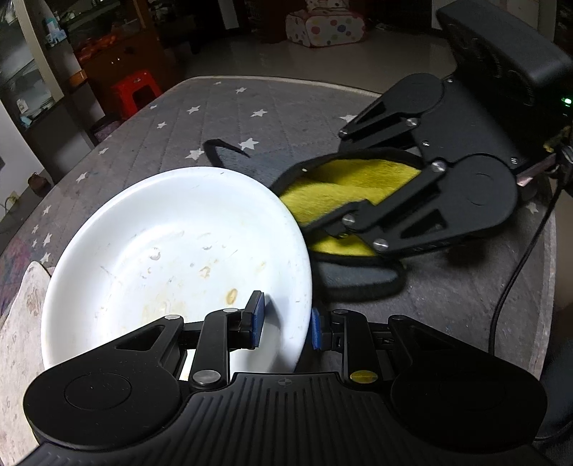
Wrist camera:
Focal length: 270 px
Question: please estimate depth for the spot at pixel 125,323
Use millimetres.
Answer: 172 mm, roughly.

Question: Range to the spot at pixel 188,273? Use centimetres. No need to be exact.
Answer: I'd say 19 cm.

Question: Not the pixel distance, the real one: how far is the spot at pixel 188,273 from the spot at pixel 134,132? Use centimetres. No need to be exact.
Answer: Approximately 35 cm.

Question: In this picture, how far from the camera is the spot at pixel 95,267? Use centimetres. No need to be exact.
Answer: Roughly 19 cm from the viewpoint.

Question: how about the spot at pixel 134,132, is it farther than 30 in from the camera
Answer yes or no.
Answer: No.

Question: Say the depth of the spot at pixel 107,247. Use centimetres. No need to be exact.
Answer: 20 cm from the camera.

